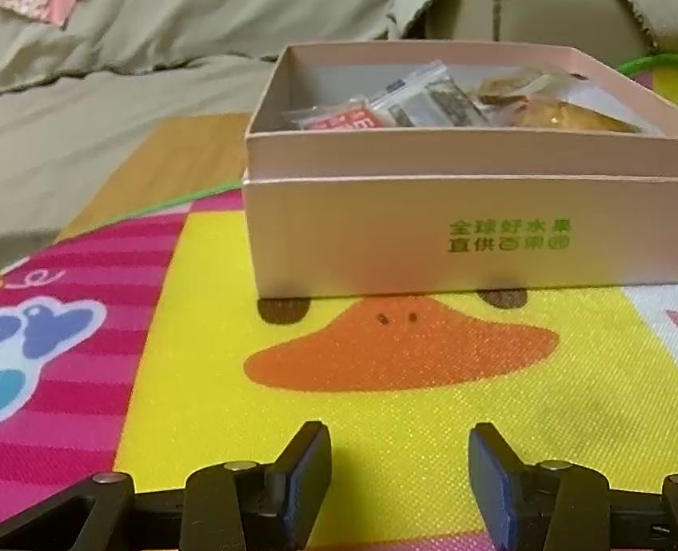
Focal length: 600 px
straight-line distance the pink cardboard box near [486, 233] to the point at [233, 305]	9.9 cm
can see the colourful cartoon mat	Yes
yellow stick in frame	No
